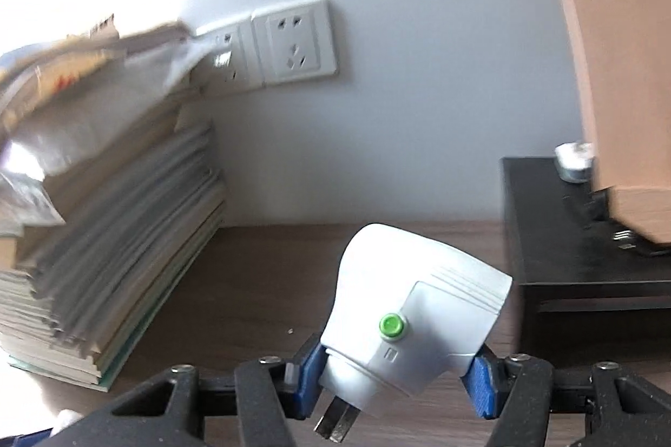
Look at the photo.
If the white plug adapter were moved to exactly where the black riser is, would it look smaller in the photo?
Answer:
yes
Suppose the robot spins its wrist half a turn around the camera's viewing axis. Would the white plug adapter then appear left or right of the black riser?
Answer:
right
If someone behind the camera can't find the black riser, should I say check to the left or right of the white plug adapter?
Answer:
right
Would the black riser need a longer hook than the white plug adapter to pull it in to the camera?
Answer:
yes
